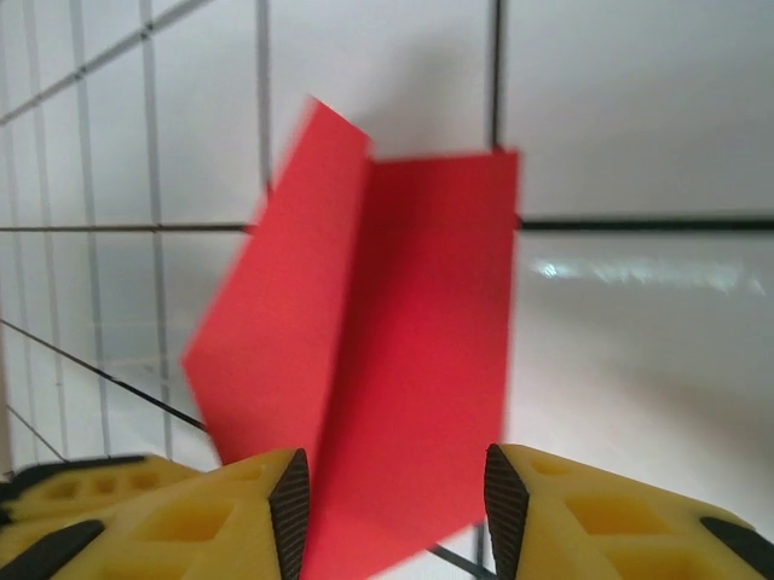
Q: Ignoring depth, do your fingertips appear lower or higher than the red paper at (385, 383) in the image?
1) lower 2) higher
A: 1)
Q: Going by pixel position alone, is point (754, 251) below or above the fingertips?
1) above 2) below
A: 1)
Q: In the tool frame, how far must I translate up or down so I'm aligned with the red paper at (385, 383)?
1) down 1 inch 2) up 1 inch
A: 1)
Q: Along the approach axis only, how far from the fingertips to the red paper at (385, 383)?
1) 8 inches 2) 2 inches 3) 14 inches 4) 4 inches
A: 2)
